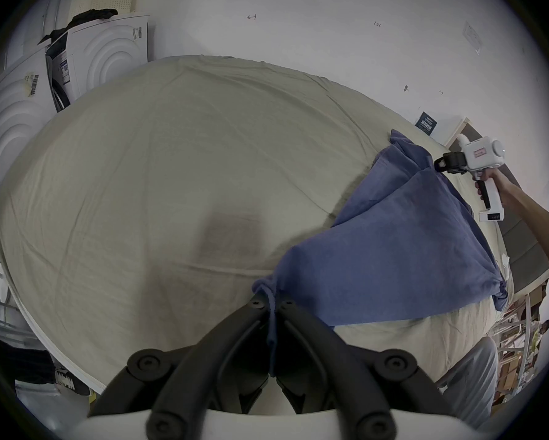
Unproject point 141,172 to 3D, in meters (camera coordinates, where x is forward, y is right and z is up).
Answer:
(0.149, -0.144, 0.051)

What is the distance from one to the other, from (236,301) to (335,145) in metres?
0.258

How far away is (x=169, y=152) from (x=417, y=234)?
31.2 centimetres

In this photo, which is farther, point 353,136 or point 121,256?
point 353,136

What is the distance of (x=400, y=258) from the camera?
14.6 centimetres

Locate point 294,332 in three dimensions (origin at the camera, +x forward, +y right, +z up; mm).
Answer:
(67, 9, -50)

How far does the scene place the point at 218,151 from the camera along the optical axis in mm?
187

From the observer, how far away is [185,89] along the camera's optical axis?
27.5cm

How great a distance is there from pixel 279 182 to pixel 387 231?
128mm

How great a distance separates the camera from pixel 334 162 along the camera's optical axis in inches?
8.94

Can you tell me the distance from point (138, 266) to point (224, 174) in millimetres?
119

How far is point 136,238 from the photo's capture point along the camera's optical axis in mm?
116

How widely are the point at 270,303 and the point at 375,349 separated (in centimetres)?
11.0

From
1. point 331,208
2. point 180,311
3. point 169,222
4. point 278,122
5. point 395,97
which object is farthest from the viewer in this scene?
point 395,97

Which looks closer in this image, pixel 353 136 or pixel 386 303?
pixel 386 303

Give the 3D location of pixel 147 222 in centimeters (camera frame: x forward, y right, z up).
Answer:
(12.6, -11.0, -0.2)

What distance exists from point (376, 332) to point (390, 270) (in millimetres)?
59

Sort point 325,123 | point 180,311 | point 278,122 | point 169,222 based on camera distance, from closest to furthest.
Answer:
1. point 180,311
2. point 169,222
3. point 278,122
4. point 325,123

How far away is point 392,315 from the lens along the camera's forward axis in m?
0.117

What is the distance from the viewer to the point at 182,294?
0.106 meters

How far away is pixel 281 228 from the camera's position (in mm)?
153

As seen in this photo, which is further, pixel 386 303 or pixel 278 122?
pixel 278 122

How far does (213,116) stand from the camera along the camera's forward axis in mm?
228
